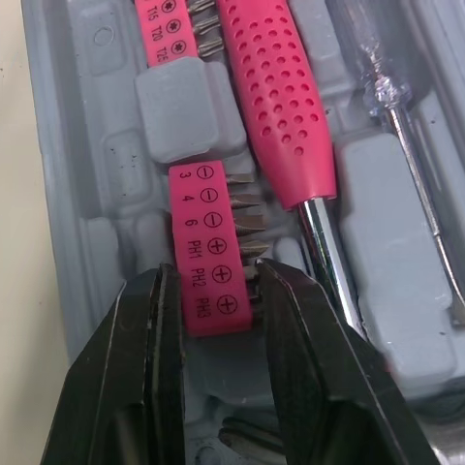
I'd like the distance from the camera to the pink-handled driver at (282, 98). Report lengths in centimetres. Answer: Its depth is about 10.5 cm.
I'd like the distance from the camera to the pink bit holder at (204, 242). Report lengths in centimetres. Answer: Its depth is about 10.2 cm.
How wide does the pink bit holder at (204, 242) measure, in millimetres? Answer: Something like 17 mm.
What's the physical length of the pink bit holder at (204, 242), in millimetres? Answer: 47 mm or so.
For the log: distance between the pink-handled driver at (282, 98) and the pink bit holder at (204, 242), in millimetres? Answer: It's about 45 mm.
